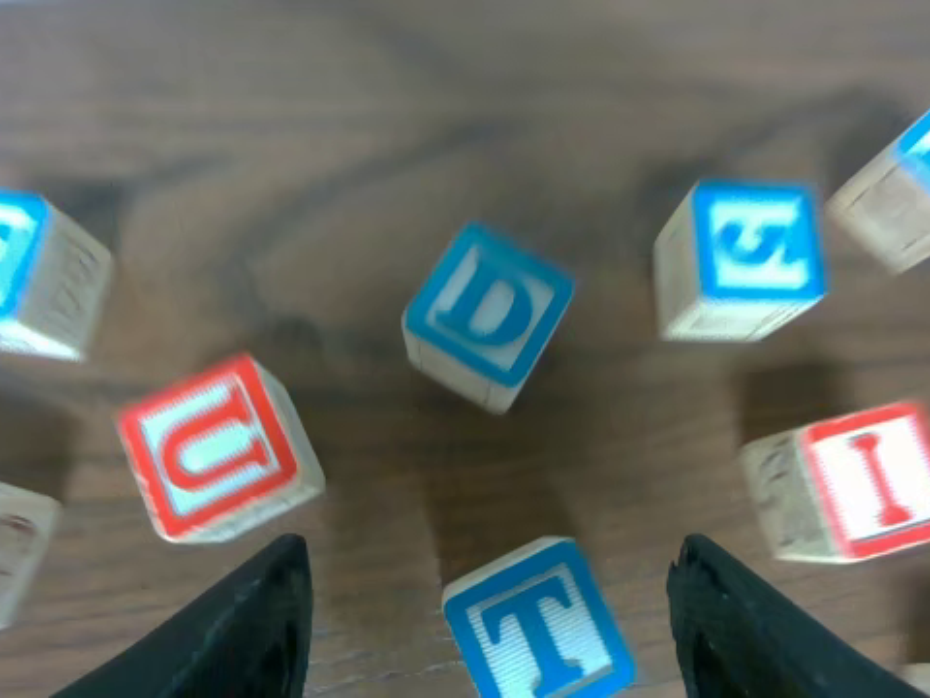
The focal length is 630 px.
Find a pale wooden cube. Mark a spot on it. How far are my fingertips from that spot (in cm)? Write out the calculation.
Where the fingertips would meet: pixel (480, 572), depth ≈ 9.5 cm
Pale wooden cube: pixel (855, 493), depth ≈ 13.1 cm
Forward = object depth − fingertip depth = 13.1 − 9.5 = 3.6 cm
Right of the fingertips ≈ 7.8 cm
Down from the fingertips ≈ -0.4 cm
Distance = √(forward² + right² + down²) = √(3.6² + 7.8² + (-0.4)²) = 8.6 cm
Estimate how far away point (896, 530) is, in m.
0.130
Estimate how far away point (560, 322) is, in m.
0.169
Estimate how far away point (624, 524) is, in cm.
15.5
